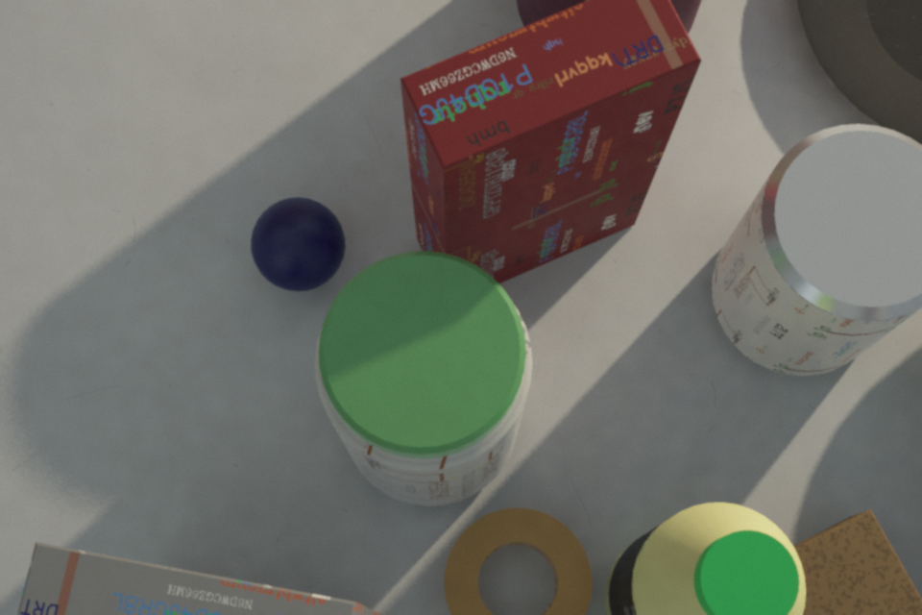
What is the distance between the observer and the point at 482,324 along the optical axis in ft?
1.50

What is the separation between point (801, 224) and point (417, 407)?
157 mm

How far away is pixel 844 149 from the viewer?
506 mm

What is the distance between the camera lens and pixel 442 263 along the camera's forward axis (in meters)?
0.46

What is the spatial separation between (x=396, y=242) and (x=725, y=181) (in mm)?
148

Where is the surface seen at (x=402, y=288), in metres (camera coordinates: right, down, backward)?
(-0.019, -0.006, -0.460)

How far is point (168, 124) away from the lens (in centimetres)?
62.5

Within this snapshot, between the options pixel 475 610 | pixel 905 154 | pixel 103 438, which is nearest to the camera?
pixel 905 154

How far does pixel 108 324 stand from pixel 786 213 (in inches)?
11.43

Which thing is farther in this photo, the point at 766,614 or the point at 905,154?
the point at 905,154

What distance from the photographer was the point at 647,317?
0.60 metres

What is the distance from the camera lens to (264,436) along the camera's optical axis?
591 mm

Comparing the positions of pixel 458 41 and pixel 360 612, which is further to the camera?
pixel 458 41

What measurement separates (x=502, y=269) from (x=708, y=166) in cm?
10.9

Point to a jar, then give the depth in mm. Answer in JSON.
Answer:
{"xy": [424, 376], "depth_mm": 453}

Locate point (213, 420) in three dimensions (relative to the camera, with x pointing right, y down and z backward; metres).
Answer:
(-0.105, 0.048, -0.593)

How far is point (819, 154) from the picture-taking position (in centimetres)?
50.5

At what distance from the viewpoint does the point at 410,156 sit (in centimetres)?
50.3
